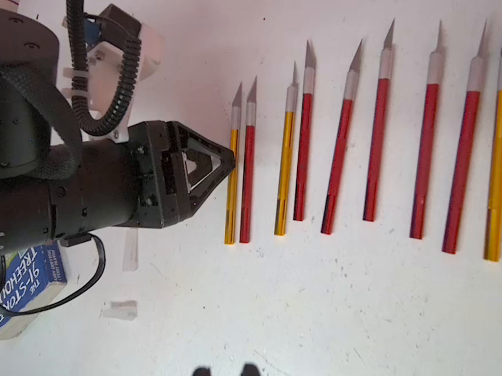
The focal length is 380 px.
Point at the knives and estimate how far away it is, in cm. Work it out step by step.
Position in the image: (377, 148)
Edges: (368, 221), (391, 23)
Apparent size = sqrt((391 - 368)^2 + (221 - 23)^2) = 199 px
Physical size: about 13.8 cm
Distance from the camera = focal length * physical size / apparent size = 380 * 13.8 / 199 = 26.4 cm
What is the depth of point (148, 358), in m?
0.37
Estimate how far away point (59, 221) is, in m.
0.24
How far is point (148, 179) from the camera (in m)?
0.26
